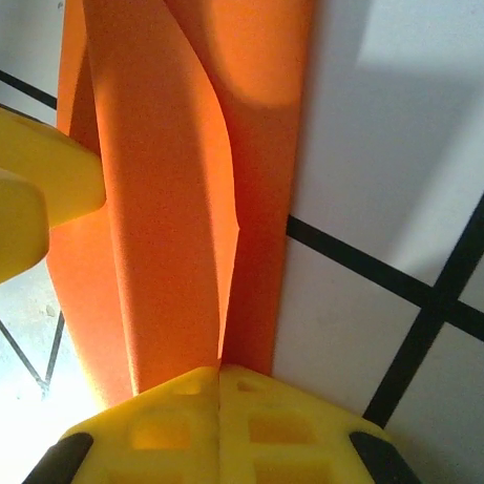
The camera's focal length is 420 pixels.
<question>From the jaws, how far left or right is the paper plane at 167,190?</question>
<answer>left 0.012 m</answer>
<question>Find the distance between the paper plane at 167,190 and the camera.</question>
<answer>about 0.100 m</answer>
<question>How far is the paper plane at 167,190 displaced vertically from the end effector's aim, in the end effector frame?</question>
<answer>up 0.038 m</answer>
